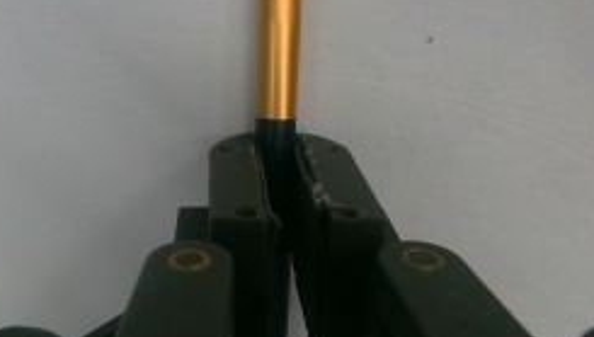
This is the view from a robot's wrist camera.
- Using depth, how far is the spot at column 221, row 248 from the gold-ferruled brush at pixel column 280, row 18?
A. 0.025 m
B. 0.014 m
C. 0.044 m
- C
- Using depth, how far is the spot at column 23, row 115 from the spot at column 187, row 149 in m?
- 0.031 m
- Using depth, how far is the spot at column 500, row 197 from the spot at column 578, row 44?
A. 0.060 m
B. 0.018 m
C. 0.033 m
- C
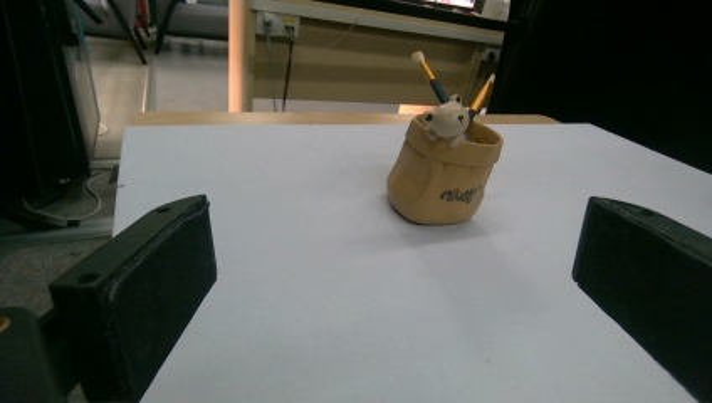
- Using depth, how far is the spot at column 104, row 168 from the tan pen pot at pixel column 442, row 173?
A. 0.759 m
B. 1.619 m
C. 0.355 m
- B
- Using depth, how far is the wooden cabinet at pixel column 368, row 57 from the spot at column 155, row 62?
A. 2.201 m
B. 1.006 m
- A
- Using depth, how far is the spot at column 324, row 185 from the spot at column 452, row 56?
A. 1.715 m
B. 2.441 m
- A
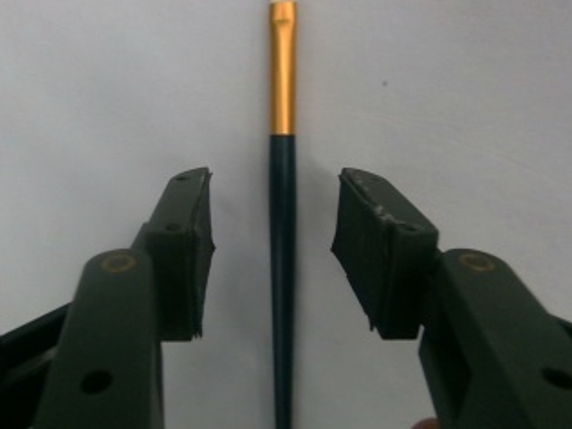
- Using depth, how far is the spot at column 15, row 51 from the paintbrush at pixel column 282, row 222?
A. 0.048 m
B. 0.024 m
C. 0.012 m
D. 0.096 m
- D
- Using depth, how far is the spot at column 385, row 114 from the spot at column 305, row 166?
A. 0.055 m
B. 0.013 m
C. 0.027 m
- C
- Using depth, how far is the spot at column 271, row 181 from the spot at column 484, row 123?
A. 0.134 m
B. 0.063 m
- B
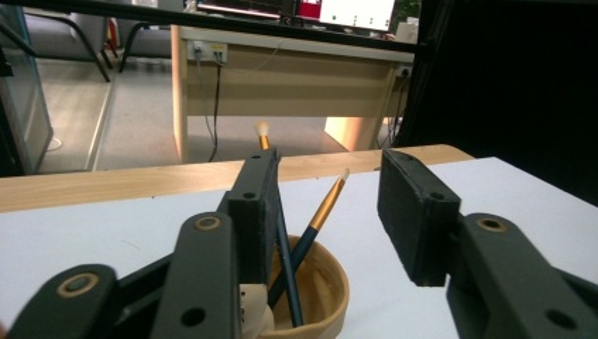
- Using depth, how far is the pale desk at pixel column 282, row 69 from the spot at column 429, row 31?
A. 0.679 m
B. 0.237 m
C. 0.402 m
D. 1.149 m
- A
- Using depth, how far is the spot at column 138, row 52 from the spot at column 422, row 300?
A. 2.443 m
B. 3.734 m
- B
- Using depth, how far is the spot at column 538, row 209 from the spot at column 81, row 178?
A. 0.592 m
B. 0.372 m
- A
